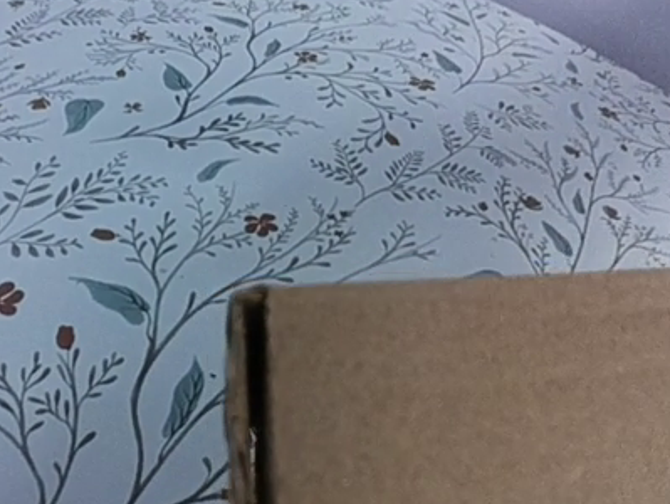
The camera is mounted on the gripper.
Operator: Under 0.02 m from the camera, the cardboard at (514, 467)? (yes/no)
Robot: No.
Operator: The spot at (4, 209) is how far from the camera?
Robot: The distance between the lens and the spot at (4, 209) is 0.202 m.
Operator: For this image, determine the depth of the spot at (76, 368).
Robot: From the viewpoint of this photo, the spot at (76, 368) is 0.163 m away.
Operator: Now determine: the spot at (536, 242) or the spot at (496, 385), which is farther from the camera?
Robot: Measured from the camera, the farther of the spot at (536, 242) and the spot at (496, 385) is the spot at (536, 242).
Operator: Taking depth into account, what's the distance between the spot at (59, 49) and the cardboard at (514, 467)?
Robot: distance from the spot at (59, 49) to the cardboard at (514, 467) is roughly 0.340 m
